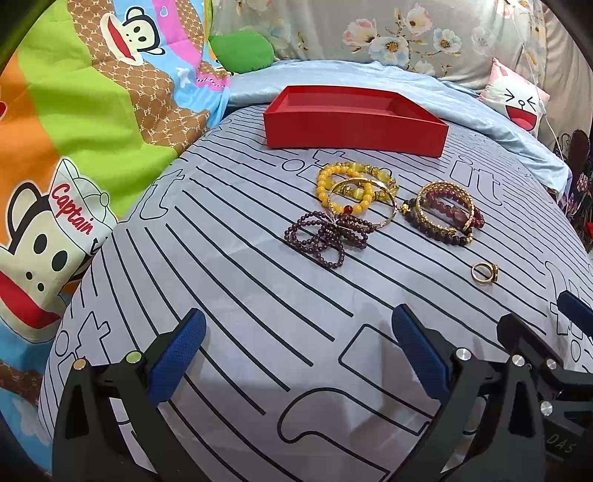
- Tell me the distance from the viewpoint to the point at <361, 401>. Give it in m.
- Roughly 0.091 m from the viewpoint.
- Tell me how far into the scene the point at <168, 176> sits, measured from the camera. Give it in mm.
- Around 247 mm.
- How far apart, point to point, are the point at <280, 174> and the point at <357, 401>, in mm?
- About 213 mm.
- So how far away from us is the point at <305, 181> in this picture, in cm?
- Maybe 22.1 cm.
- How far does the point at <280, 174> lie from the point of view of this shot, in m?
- About 0.233 m.
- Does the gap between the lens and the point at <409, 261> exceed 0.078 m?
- Yes.
